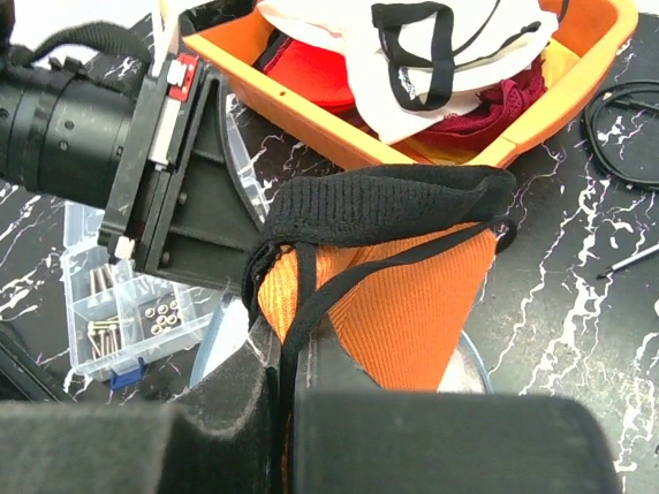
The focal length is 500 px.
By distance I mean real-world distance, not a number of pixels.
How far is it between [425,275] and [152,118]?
13.8cm

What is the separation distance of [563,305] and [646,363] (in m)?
0.071

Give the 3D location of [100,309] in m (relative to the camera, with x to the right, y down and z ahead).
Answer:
(-0.207, 0.056, 0.445)

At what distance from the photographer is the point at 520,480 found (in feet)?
0.099

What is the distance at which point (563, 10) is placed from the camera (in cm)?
45.8

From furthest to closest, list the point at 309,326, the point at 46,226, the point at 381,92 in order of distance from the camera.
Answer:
the point at 46,226
the point at 381,92
the point at 309,326

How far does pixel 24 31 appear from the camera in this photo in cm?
64.5

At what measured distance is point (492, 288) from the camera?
1.404ft

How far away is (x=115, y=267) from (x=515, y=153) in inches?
14.25

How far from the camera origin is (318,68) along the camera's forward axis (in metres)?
0.525

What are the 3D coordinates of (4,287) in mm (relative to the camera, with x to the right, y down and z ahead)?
(-337, 42, 507)

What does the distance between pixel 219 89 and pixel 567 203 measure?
35.7 centimetres

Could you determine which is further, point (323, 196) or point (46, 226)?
point (46, 226)

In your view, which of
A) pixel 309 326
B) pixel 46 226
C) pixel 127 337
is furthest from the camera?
pixel 46 226

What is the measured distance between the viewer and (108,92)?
23.0 centimetres

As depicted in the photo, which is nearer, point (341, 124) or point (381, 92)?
point (341, 124)

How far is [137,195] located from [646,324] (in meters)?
0.385

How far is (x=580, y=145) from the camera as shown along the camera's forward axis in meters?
0.498

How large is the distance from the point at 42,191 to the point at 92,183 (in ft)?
0.088

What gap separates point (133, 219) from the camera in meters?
0.224

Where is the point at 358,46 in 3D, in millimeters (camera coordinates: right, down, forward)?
(28, -194, 489)

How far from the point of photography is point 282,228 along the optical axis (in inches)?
4.71

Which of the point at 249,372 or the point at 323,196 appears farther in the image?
the point at 323,196
